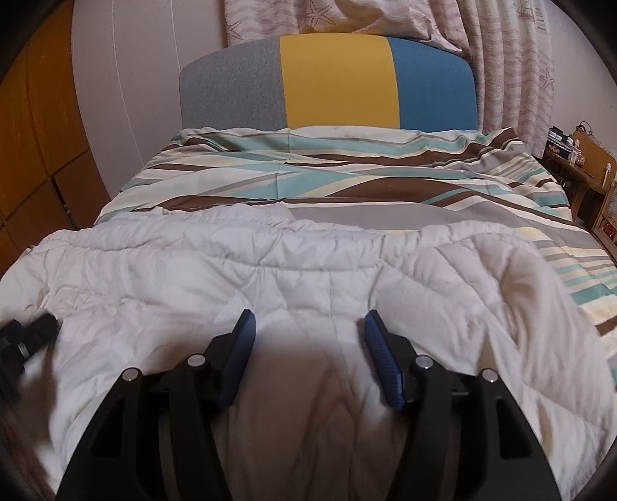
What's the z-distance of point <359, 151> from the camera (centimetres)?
64.6
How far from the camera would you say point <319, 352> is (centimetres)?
9.5
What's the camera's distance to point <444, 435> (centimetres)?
4.0
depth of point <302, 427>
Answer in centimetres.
6.9
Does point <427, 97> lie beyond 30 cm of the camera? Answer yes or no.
yes
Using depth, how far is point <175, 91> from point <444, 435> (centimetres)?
132.7
